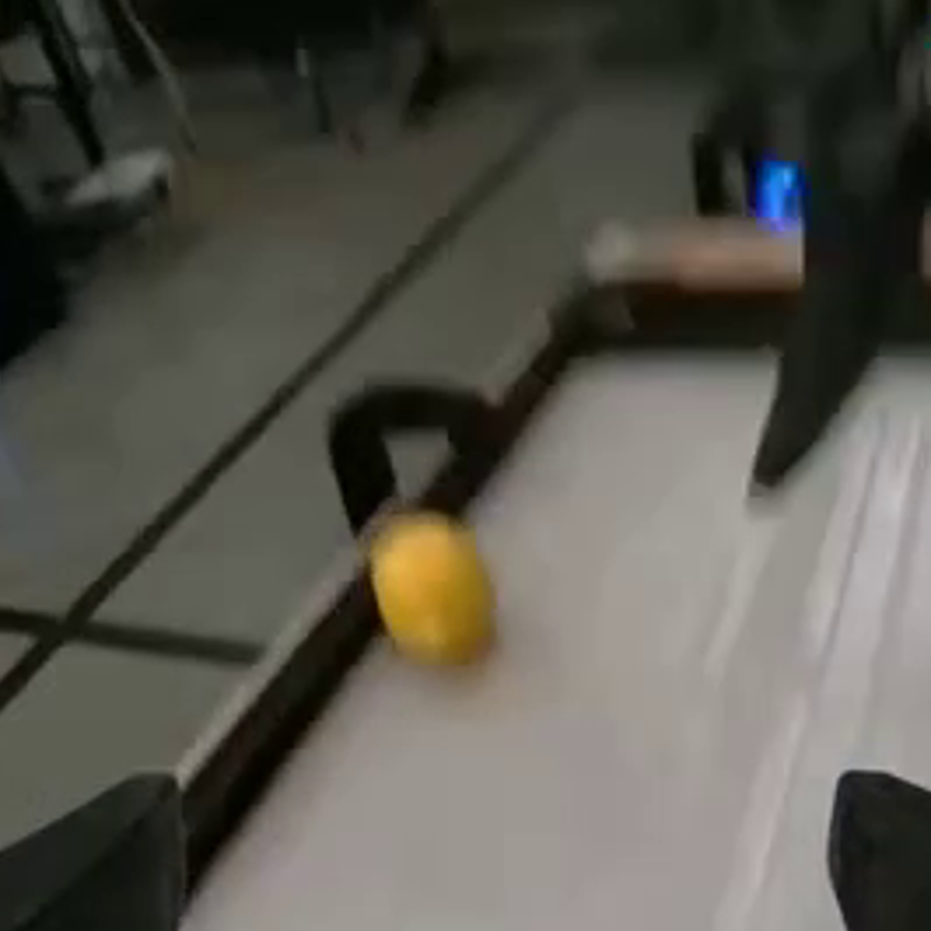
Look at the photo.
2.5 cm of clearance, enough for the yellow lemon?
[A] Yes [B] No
[B]
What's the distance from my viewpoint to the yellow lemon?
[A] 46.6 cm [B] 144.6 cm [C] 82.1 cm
[A]
